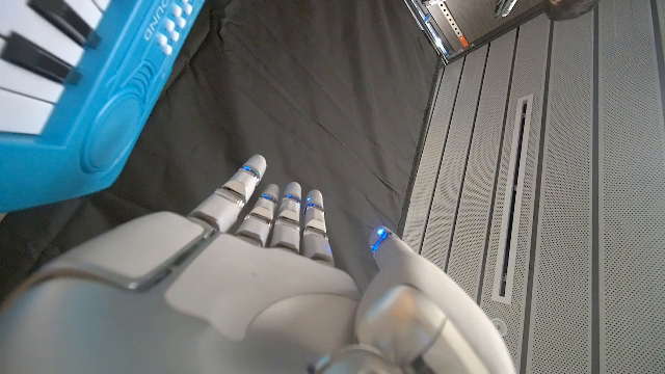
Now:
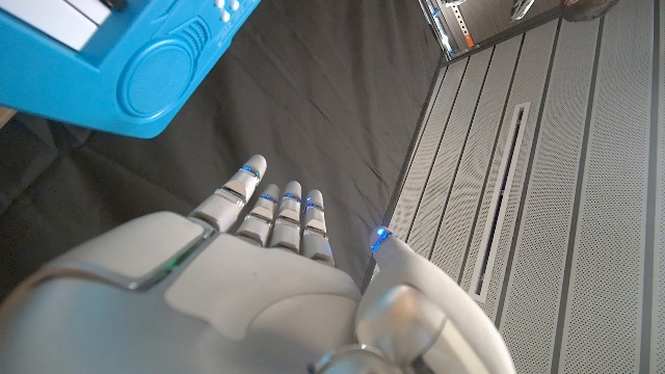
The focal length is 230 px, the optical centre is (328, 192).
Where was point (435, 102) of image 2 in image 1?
[436, 105]
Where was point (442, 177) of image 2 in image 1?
[450, 180]
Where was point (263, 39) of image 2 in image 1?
[265, 68]
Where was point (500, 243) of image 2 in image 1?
[519, 246]
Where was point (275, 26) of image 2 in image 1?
[276, 54]
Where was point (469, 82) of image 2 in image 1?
[467, 82]
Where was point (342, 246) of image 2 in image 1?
[356, 257]
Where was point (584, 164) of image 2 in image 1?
[598, 154]
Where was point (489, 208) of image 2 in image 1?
[503, 210]
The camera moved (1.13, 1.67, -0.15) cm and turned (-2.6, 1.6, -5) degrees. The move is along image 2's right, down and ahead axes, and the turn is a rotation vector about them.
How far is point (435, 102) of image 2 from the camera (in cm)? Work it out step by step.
Match in image 1: (436, 105)
Lens distortion: small, but non-square pixels can throw off triangulation
Estimated depth ≈ 192.2 cm
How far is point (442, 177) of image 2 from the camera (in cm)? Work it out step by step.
Match in image 1: (450, 180)
Lens distortion: small
With the camera's turn undone = (450, 180) rotated by (2.6, -1.6, 5) degrees = (443, 180)
Disparity in y = 180 - 177 = 3 px, too small to triangulate
Estimated depth ≈ 156.4 cm
